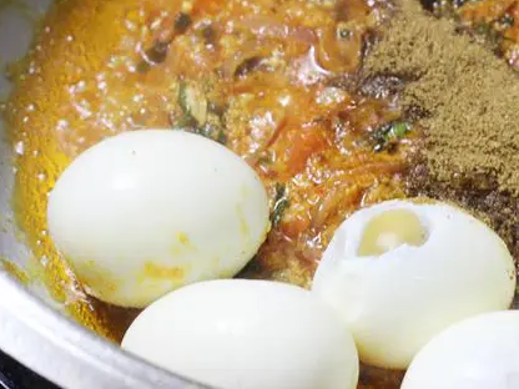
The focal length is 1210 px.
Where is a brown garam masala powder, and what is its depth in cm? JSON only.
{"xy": [474, 127], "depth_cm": 32.7}
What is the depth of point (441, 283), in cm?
27.8
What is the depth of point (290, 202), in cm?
32.5
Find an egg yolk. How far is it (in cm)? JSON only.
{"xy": [391, 232], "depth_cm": 28.5}
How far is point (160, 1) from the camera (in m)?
0.368
